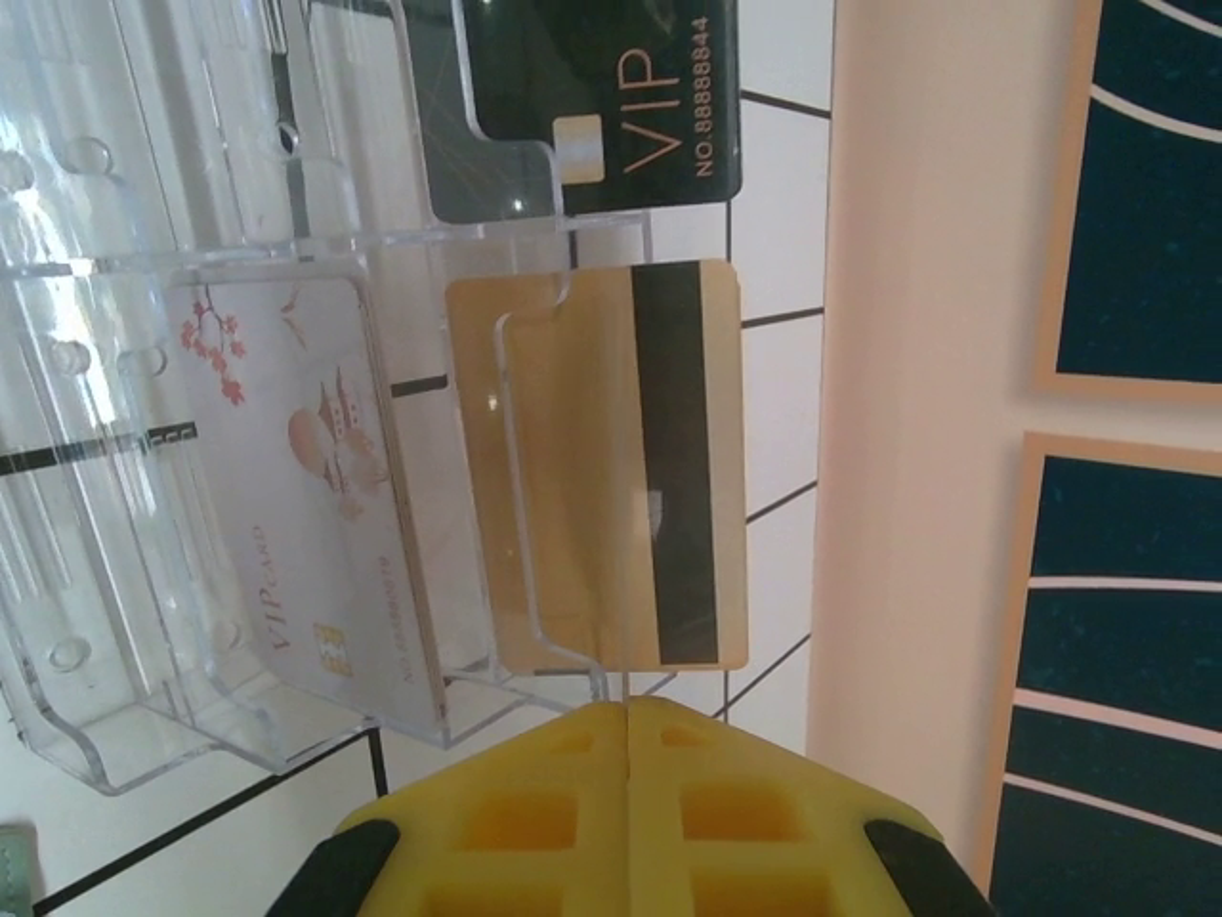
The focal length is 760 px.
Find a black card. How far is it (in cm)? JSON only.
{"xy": [625, 85], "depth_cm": 12.4}
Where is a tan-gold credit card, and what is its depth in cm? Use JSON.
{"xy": [600, 377], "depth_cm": 13.6}
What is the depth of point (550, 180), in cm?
12.6
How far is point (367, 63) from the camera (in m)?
0.192
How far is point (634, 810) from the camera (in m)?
0.065
